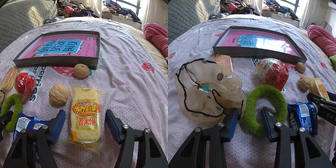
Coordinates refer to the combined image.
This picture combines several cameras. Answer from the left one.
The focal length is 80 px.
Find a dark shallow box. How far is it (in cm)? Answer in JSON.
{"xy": [55, 62], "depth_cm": 18.6}
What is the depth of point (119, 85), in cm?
15.6
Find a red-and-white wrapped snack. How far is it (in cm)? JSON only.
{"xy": [25, 82], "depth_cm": 11.1}
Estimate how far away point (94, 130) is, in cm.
8.6
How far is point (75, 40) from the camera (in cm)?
27.7
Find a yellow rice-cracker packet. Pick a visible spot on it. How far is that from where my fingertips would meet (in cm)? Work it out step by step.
Where the fingertips would meet: at (86, 112), depth ~ 12.9 cm
Yellow rice-cracker packet: at (85, 116), depth ~ 9.5 cm
Ahead = object depth - fingertip depth = 9.5 - 12.9 = -3.4 cm
Right of the fingertips ~ -0.2 cm
Down from the fingertips ~ -0.4 cm
Straight-line distance = sqrt(ahead**2 + right**2 + down**2) = sqrt((-3.4)**2 + (-0.2)**2 + (-0.4)**2) = 3.4 cm
